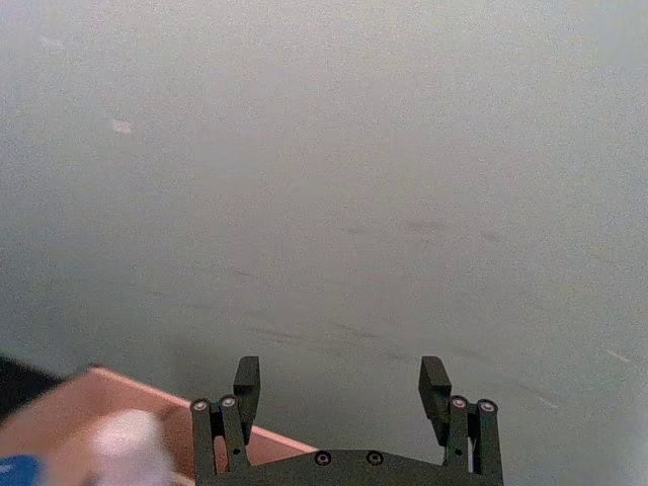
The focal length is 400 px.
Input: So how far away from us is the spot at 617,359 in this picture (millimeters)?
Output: Relative to the camera, the spot at 617,359 sits at a depth of 275 mm.
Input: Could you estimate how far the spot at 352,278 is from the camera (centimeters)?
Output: The spot at 352,278 has a depth from the camera of 34.3 cm.
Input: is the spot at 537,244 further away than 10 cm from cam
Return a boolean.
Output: true
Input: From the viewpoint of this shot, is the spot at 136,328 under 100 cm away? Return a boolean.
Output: true
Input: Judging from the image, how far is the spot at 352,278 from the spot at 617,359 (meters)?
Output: The distance of the spot at 352,278 from the spot at 617,359 is about 0.198 m.
